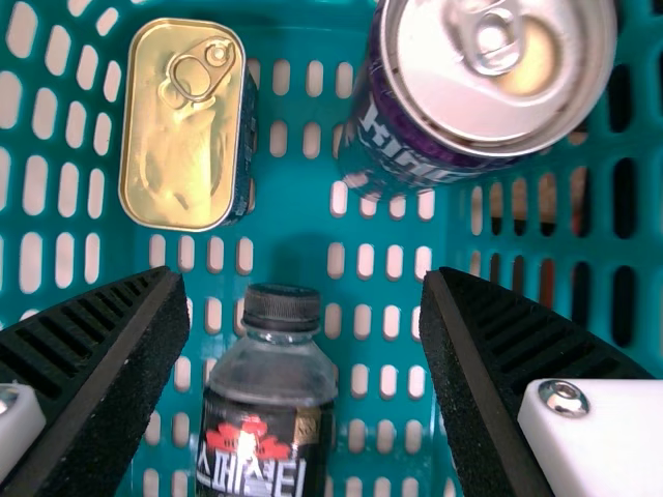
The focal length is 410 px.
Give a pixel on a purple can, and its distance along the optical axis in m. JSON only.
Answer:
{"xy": [414, 136], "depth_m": 0.101}

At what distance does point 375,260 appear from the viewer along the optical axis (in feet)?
0.82

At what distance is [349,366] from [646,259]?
0.17 metres

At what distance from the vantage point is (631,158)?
12.4 cm

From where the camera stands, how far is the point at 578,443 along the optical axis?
0.190 feet

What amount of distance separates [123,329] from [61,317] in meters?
0.01

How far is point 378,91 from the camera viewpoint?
9.9 cm

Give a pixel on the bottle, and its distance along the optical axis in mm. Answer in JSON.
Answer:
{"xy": [267, 415], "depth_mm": 182}

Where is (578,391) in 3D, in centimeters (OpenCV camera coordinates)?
(4.1, 2.5, 6.6)

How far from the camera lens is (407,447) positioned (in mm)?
255

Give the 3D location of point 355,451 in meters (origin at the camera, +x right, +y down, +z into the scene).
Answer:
(0.015, 0.133, 0.255)

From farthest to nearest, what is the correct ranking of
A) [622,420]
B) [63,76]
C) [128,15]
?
[128,15]
[63,76]
[622,420]

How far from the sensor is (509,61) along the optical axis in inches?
3.74

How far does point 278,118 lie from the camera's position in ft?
0.81

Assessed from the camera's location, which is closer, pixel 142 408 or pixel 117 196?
pixel 142 408

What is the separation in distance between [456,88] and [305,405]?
0.491 ft

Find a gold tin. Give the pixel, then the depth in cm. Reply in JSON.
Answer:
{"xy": [178, 124], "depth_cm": 19.5}

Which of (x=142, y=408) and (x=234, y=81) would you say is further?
(x=234, y=81)

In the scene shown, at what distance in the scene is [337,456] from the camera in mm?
255

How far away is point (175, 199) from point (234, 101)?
0.06 m
